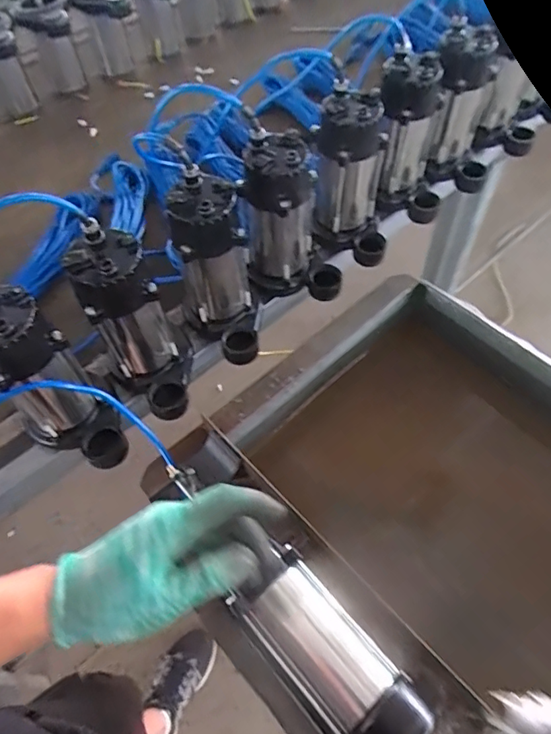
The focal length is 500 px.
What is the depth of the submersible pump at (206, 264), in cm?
68.8
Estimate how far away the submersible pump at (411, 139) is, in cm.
84.9
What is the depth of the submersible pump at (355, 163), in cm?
79.4
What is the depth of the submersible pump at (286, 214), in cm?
74.4
